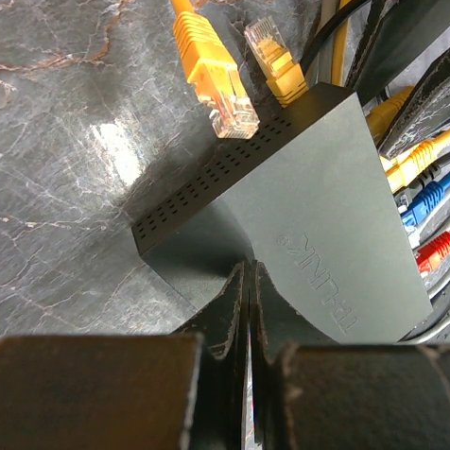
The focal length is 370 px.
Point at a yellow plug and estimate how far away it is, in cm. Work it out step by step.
Position in the image: (209, 67)
Opposite edges: (187, 79), (231, 55)
Size in the image = √((231 − 187)² + (79 − 55)²) = 50 px
True size ≈ 1.4 cm
Depth = focal length × true size / size in the image = 370 × 1.4 / 50 = 10.4 cm
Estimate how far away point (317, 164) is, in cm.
14.3
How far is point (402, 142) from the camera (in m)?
0.149
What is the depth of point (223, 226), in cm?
13.8
